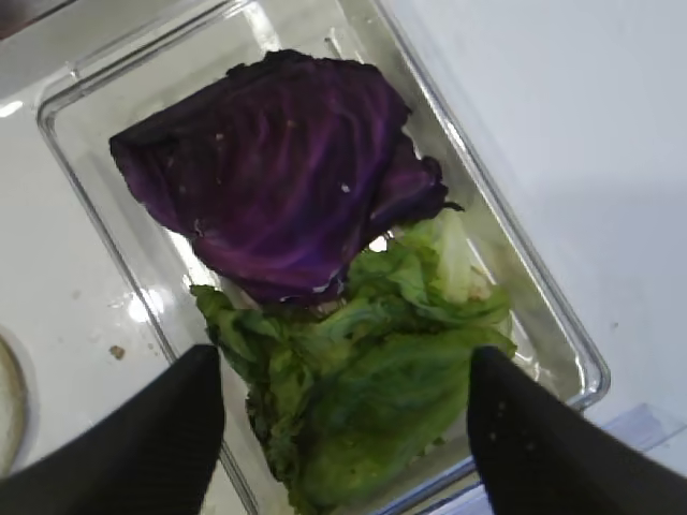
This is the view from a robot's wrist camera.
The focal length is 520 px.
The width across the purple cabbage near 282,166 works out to 105mm.
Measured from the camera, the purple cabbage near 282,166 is 197mm away.
